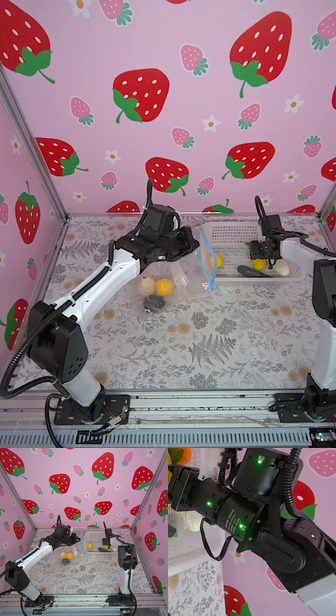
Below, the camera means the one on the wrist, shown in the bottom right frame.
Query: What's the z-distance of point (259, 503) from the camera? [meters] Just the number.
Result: 0.307
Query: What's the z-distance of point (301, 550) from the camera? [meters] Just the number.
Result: 0.294
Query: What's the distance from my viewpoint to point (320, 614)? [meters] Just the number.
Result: 0.315
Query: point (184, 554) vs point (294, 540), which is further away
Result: point (184, 554)
